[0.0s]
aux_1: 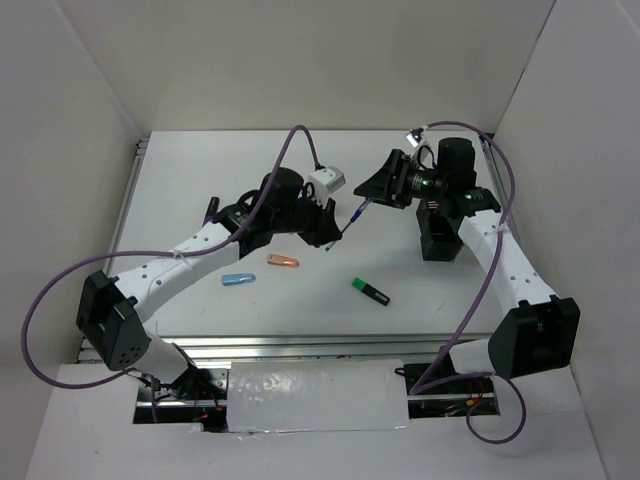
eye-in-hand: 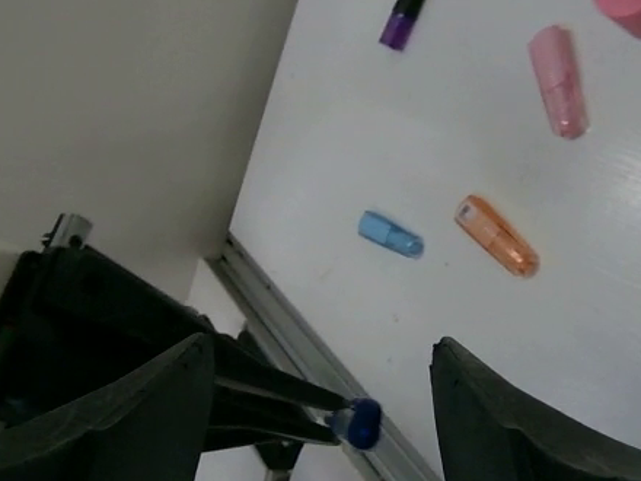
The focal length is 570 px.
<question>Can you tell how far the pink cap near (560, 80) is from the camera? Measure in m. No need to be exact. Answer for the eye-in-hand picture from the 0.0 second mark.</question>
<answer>0.40 m</answer>
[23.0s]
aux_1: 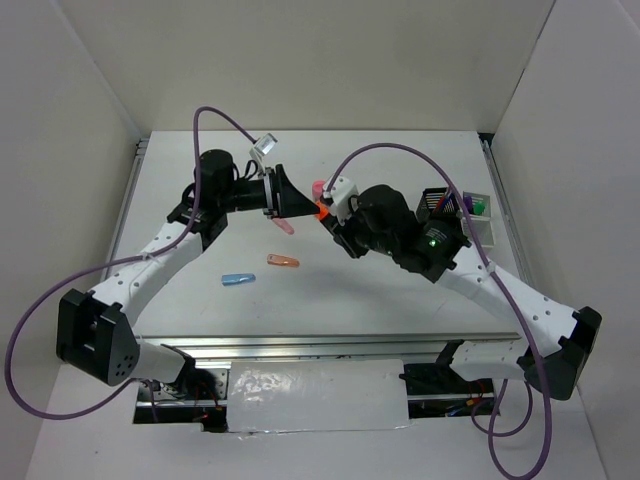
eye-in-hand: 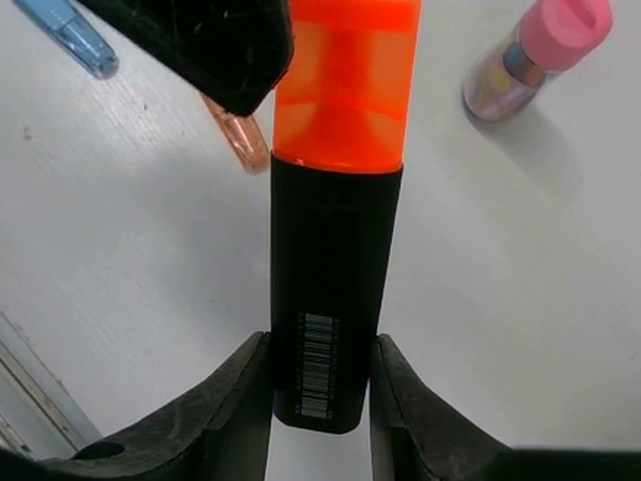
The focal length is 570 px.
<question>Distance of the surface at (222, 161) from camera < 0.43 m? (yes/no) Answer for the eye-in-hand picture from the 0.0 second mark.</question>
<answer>no</answer>
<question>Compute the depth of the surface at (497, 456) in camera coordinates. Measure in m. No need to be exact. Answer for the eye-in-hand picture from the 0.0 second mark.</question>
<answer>0.08 m</answer>
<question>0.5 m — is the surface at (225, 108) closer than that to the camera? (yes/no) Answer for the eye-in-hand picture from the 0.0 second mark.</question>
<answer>no</answer>
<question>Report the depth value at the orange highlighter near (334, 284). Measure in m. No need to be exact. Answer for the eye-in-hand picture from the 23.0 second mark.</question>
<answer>0.13 m</answer>
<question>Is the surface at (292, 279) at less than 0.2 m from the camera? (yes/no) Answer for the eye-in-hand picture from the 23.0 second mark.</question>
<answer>yes</answer>
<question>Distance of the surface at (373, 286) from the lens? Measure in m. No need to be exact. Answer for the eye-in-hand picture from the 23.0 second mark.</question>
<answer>0.13 m</answer>
